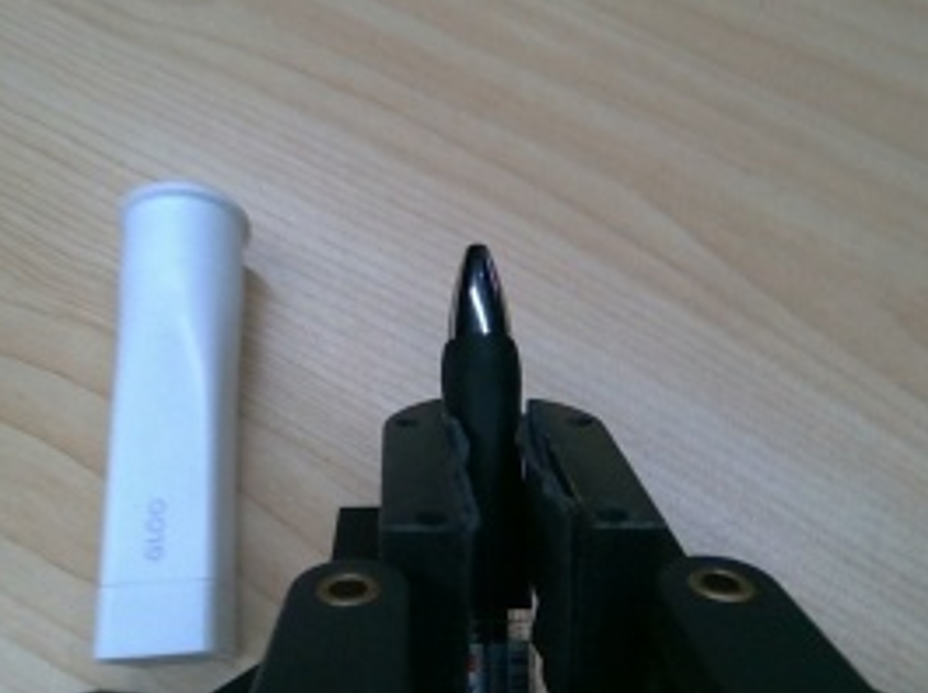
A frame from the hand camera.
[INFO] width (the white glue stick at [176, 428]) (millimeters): 22
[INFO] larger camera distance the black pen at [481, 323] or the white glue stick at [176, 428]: white glue stick
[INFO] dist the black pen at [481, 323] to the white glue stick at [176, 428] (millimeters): 61
